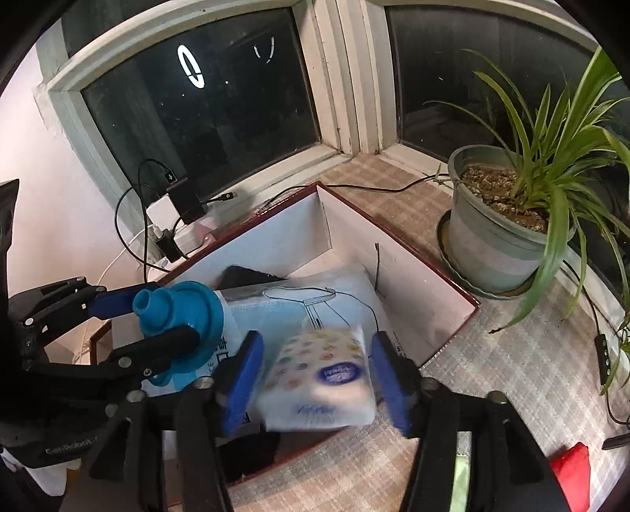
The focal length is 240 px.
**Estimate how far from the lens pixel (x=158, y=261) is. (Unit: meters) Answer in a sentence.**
The estimated depth of pixel (x=158, y=261) from the camera is 0.330 m.

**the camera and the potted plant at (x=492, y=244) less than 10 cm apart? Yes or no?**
no

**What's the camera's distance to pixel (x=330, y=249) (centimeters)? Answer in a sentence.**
Pixel (x=330, y=249) appears at a camera distance of 30.9 cm.

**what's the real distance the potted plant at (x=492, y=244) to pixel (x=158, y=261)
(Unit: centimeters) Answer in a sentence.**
A string stretched from the potted plant at (x=492, y=244) to pixel (x=158, y=261) would measure 44.1 cm.

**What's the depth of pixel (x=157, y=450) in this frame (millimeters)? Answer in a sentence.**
The distance between the lens and pixel (x=157, y=450) is 50 mm.

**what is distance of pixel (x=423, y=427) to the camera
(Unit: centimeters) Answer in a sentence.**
Looking through the camera, pixel (x=423, y=427) is about 5.9 cm away.

